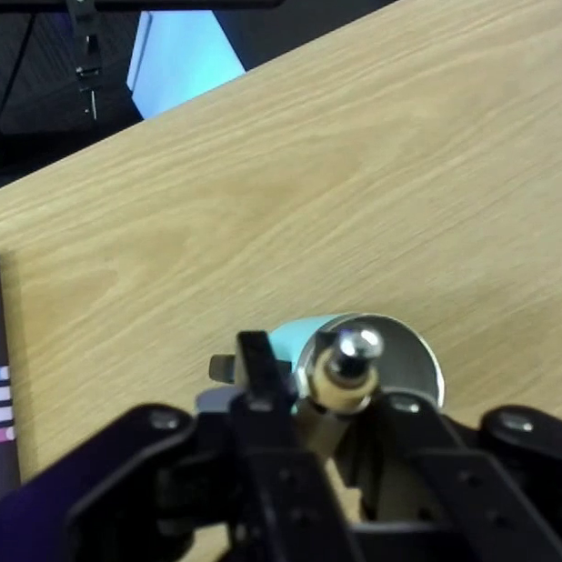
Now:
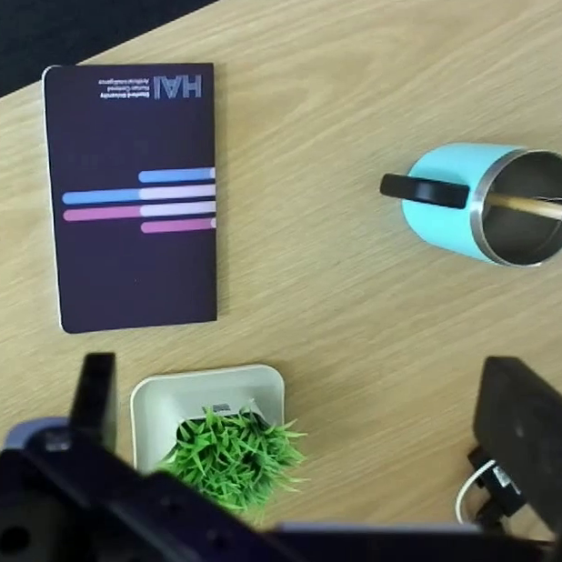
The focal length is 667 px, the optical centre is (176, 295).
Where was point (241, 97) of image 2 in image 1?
[37, 286]
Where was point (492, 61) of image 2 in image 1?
[332, 225]
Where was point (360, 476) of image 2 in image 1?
out of view
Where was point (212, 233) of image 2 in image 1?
[10, 446]
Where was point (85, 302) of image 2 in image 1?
out of view
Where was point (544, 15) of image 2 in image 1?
[381, 175]
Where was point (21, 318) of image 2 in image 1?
out of view
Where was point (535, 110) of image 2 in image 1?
[396, 274]
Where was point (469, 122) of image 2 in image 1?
[319, 292]
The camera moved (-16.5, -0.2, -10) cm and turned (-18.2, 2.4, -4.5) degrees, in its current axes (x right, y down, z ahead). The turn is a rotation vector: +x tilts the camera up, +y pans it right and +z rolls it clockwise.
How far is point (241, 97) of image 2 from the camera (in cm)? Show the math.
In image 1: (37, 286)
Lens distortion: small
Corrected for the turn = (37, 286) rotated by (18.2, -2.4, 4.5) degrees = (8, 51)
Shift in x = 8 - 241 = -233 px
Pixels from centre = 8 - 176 = -168 px
Depth = (focal length * move right - pixels from centre * move ahead) / shift = (667 * (-16.5) - (-168) * (-10)) / (-233) = (-11005.5 - 1680) / (-233) = -12685.5 / (-233) = 54.4 cm
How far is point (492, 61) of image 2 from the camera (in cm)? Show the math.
In image 1: (332, 225)
Lens distortion: small
Corrected for the turn = (332, 225) rotated by (18.2, -2.4, 4.5) degrees = (329, 10)
Shift in x = 329 - 492 = -163 px
Pixels from centre = 329 - 176 = 153 px
Depth = (focal length * move right - pixels from centre * move ahead) / shift = (667 * (-16.5) - 153 * (-10)) / (-163) = (-11005.5 - (-1530)) / (-163) = -9475.5 / (-163) = 58.1 cm
